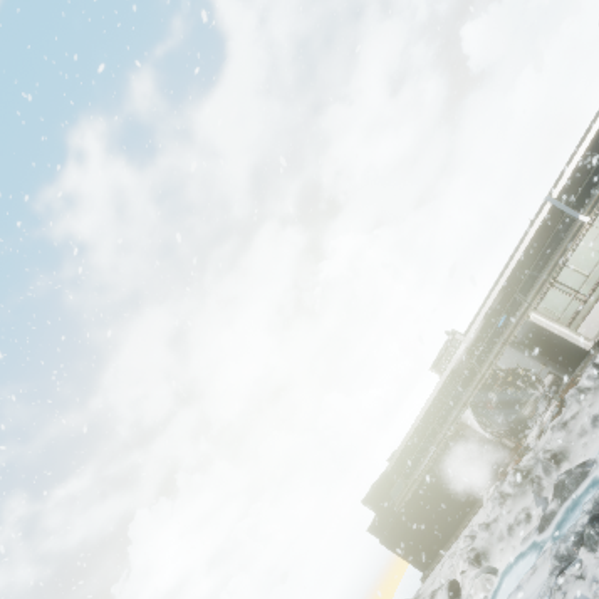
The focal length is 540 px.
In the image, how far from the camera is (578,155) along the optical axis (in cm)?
2326

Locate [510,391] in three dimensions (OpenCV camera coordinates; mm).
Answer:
(11846, 5359, 29338)

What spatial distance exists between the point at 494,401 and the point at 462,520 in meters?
10.1

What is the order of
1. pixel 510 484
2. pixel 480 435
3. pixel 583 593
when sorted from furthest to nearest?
1. pixel 480 435
2. pixel 510 484
3. pixel 583 593

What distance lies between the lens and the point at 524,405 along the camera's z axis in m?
29.2

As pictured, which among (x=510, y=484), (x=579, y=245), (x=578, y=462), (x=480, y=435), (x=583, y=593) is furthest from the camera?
(x=480, y=435)

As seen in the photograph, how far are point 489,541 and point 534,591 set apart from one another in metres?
5.83

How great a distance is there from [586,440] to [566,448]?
2.81ft

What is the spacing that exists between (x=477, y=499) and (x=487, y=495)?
4.92 ft

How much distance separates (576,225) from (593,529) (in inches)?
525

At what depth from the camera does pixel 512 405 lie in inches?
1214

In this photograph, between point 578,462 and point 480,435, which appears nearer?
point 578,462

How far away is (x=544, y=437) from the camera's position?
67.9ft

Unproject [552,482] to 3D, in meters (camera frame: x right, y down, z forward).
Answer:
(8.76, 6.38, 17.55)

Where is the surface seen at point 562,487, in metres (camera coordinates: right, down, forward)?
(8.31, 5.97, 15.97)

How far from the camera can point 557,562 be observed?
12076 millimetres

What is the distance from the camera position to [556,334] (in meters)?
21.7

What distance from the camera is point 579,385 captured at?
18.7 meters

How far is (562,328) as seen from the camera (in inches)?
849

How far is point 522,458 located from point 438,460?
4471mm

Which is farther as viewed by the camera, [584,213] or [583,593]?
[584,213]

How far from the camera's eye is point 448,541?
24.4 meters

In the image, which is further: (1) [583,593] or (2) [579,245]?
(2) [579,245]
